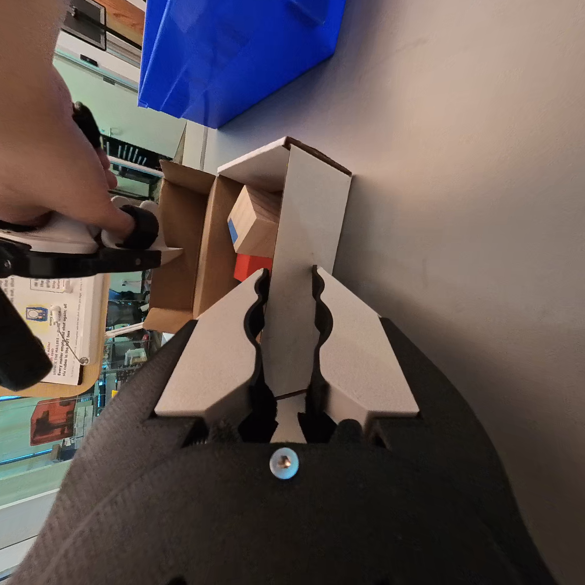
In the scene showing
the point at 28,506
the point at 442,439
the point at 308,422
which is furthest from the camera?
the point at 28,506

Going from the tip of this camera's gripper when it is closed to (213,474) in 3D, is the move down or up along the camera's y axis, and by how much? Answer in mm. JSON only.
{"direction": "down", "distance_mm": 50}

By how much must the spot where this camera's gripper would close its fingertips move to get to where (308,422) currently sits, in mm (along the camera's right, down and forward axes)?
(12, 108, 24)

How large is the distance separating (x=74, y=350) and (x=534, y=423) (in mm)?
526

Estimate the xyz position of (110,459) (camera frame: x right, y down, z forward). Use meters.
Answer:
(-0.040, 0.037, 0.054)

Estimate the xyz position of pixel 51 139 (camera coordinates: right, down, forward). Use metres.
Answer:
(-0.118, -0.075, 0.120)

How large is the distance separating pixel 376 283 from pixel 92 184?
178 millimetres

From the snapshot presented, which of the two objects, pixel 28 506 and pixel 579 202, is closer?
pixel 579 202

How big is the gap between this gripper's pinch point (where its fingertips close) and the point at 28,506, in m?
3.649

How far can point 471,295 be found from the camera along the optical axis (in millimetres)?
105

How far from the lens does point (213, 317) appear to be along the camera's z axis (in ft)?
0.315

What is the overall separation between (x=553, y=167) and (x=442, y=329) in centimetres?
7.1

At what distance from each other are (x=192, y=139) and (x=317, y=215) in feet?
1.626

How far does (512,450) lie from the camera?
0.091 m

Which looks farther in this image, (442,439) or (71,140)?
(71,140)

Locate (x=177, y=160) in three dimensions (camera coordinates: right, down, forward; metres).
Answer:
(-1.891, -2.171, 4.025)

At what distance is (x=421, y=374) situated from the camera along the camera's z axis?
0.073m

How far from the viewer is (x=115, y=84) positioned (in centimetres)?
306.0

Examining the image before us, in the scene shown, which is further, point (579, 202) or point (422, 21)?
point (422, 21)

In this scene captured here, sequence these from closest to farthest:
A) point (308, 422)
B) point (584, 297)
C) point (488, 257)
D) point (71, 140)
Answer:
point (584, 297) → point (488, 257) → point (71, 140) → point (308, 422)

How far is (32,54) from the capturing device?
3.76 inches

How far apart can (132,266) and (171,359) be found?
153 millimetres

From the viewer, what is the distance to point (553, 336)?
8.5 centimetres

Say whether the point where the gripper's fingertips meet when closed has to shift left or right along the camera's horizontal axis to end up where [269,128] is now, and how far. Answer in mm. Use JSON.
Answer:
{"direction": "left", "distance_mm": 23}

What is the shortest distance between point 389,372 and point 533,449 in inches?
2.60

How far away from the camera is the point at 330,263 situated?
0.162 metres

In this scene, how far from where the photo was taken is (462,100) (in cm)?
11.2
